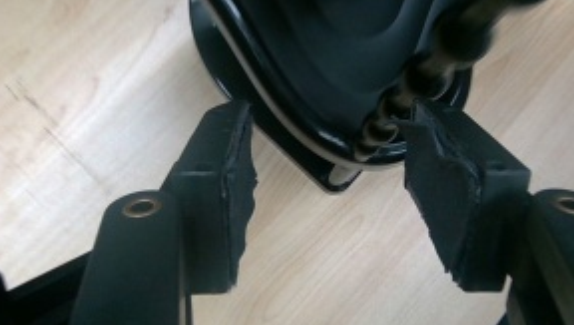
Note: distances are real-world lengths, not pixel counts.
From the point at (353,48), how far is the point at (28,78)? 10.4 in
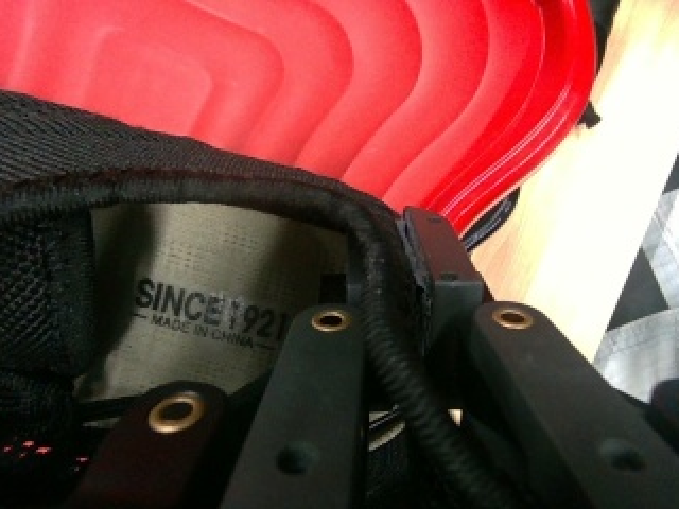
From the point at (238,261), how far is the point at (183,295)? 0.9 in
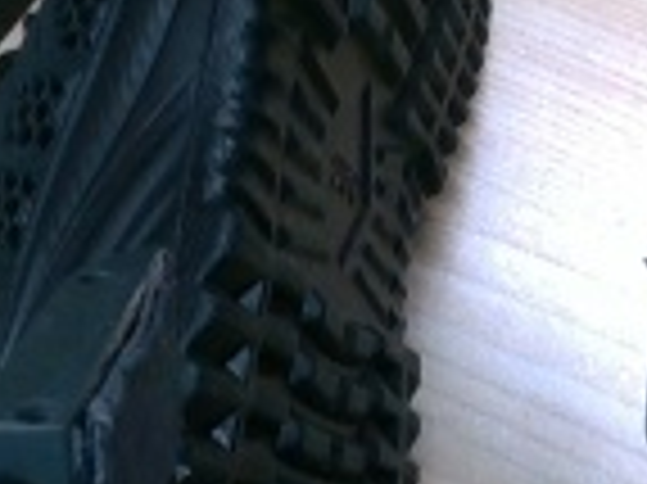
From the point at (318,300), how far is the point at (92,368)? 3.1 in
